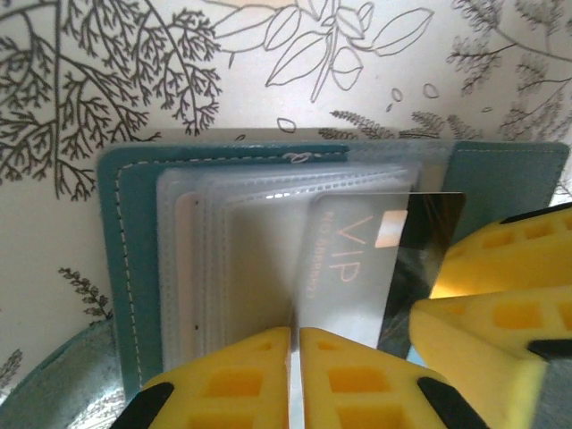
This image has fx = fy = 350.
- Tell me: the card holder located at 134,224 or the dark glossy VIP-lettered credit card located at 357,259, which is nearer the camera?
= card holder
